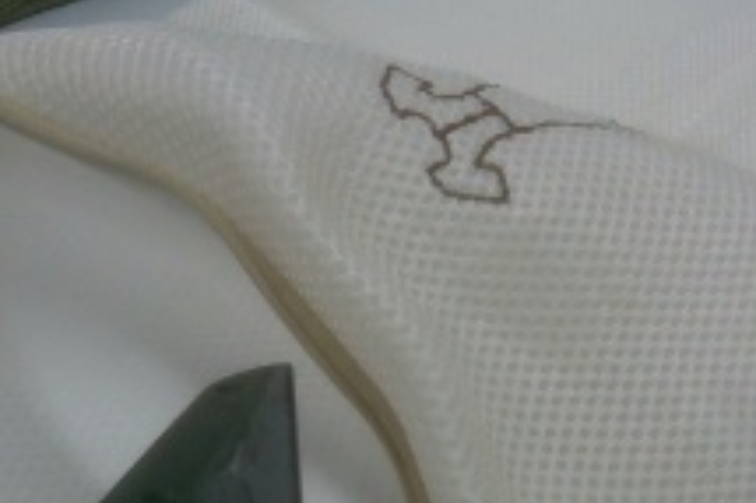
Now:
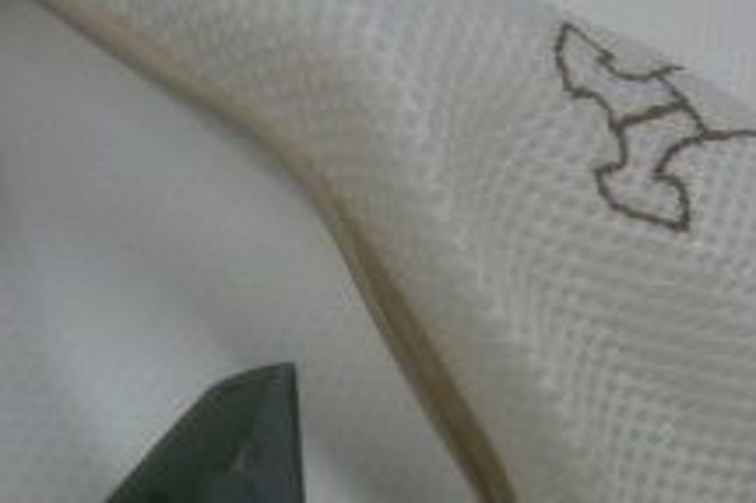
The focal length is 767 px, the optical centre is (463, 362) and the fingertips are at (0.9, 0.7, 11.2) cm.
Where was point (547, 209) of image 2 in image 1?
[394, 203]
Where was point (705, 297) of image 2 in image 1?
[531, 249]
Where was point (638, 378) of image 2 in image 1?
[492, 322]
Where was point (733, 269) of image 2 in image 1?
[549, 224]
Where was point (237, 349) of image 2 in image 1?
[186, 368]
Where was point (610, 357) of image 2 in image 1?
[466, 309]
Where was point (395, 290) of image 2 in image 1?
[282, 278]
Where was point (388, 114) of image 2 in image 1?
[249, 145]
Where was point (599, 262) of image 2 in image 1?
[443, 236]
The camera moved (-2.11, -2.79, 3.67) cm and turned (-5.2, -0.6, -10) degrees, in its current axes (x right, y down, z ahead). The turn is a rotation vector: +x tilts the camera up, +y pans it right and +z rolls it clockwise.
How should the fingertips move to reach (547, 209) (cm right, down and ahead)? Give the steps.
Same point in image 1: (394, 203)
Lens distortion: small
With the camera's turn undone = (394, 203) rotated by (5.2, 0.6, 10) degrees = (436, 120)
Parallax in x = 436 - 547 = -111 px
Pixels from centre = 436 - 463 = -27 px
Depth = (focal length × move right - pixels from centre × move ahead) / parallax = (767 × (-2.11) - (-27) × 3.67) / (-111) = (-1618.37 - (-99.09)) / (-111) = -1519.28 / (-111) = 13.7 cm
Right of the camera = (x - centre x) × depth / focal length = (547 - 463) × 13.7 / 767 = 1.5 cm
Down from the camera = (y - centre y) × depth / focal length = (209 - 362) × 13.7 / 767 = -2.7 cm
Offset = (right, down, depth) - fingertips = (1.5, -2.7, 13.7) - (0.9, 0.7, 11.2) = (0.6, -3.4, 2.5) cm
If I closed now, would that point be between the fingertips? no
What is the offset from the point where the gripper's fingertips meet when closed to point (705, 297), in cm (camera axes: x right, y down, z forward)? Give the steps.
Same point in image 1: (531, 249)
Lens distortion: small
With the camera's turn undone = (531, 249) rotated by (5.2, 0.6, 10) degrees = (565, 192)
Parallax in x = 565 - 705 = -140 px
Pixels from centre = 565 - 463 = 102 px
Depth = (focal length × move right - pixels from centre × move ahead) / parallax = (767 × (-2.11) - 102 × 3.67) / (-140) = (-1618.37 - 374.34) / (-140) = -1992.71 / (-140) = 14.2 cm
Right of the camera = (x - centre x) × depth / focal length = (705 - 463) × 14.2 / 767 = 4.5 cm
Down from the camera = (y - centre y) × depth / focal length = (297 - 362) × 14.2 / 767 = -1.2 cm
Offset = (right, down, depth) - fingertips = (4.5, -1.2, 14.2) - (0.9, 0.7, 11.2) = (3.6, -1.9, 3.0) cm
If I closed now, would that point be between the fingertips? no
